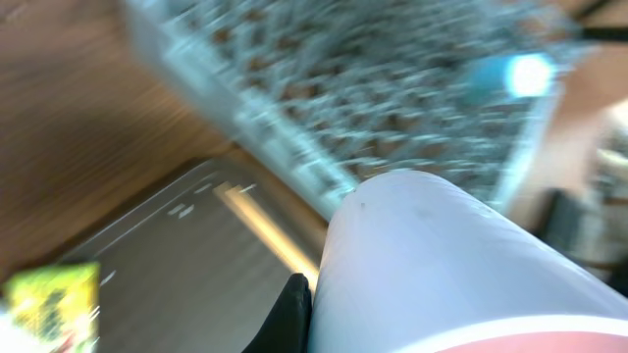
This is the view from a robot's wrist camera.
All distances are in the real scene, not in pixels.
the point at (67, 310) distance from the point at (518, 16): 72.6 cm.
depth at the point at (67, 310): 25.9 cm.
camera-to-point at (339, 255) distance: 8.9 cm.
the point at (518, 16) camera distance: 53.7 cm.
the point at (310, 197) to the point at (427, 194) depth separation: 23.7 cm.
